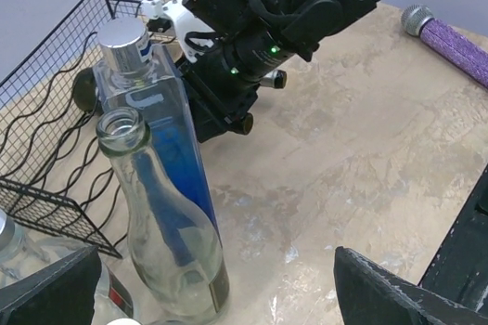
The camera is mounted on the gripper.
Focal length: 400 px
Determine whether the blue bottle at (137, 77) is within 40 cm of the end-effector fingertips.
yes
